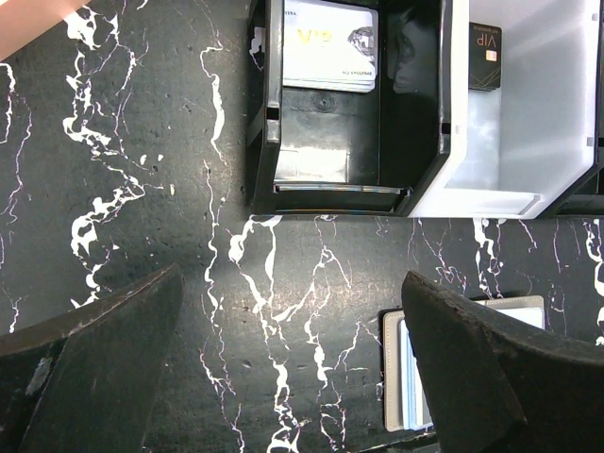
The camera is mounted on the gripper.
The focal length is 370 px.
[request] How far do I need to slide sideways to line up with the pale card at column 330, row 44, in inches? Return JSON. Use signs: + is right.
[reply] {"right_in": 1.1}
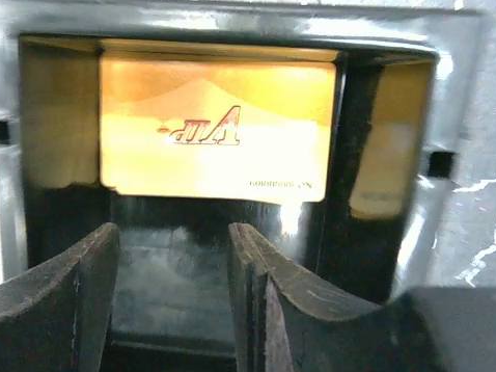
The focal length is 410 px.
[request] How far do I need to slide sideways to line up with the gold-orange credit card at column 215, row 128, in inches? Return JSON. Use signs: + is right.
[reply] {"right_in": 0.7}
